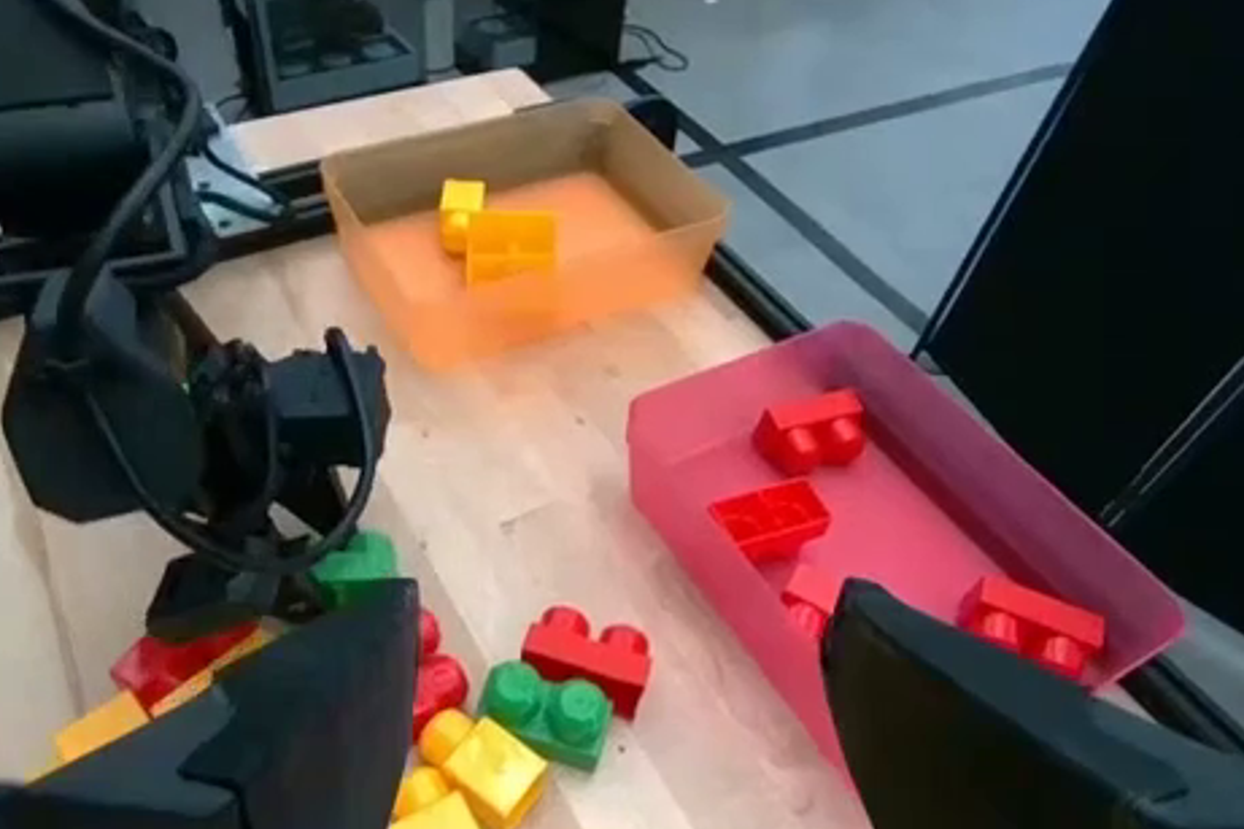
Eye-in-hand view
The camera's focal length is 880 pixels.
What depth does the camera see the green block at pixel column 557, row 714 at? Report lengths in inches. The distance from the camera to the green block at pixel column 557, row 714 is 16 in.
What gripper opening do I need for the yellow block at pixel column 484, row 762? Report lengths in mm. Edge to edge, the yellow block at pixel column 484, row 762 spans 33 mm.
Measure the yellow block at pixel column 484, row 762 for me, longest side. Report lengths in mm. The longest visible dimension of the yellow block at pixel column 484, row 762 is 60 mm.
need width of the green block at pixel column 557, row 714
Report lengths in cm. The green block at pixel column 557, row 714 measures 3 cm across.
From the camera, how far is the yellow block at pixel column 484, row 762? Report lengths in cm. From where the picture was taken, the yellow block at pixel column 484, row 762 is about 39 cm away.
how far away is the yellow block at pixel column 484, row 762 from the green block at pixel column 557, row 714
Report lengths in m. The vector from the green block at pixel column 557, row 714 to the yellow block at pixel column 484, row 762 has a length of 0.04 m.
